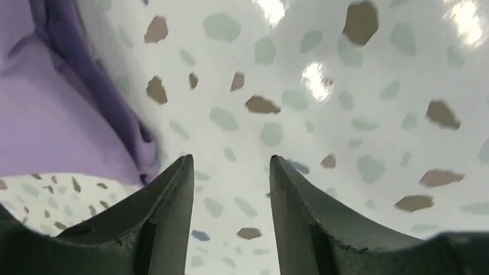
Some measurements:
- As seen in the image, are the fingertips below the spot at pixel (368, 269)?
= no
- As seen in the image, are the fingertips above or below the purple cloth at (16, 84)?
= below
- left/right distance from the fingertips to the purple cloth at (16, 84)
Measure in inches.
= left 4
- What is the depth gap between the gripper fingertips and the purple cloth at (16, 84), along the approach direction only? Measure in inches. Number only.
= 2
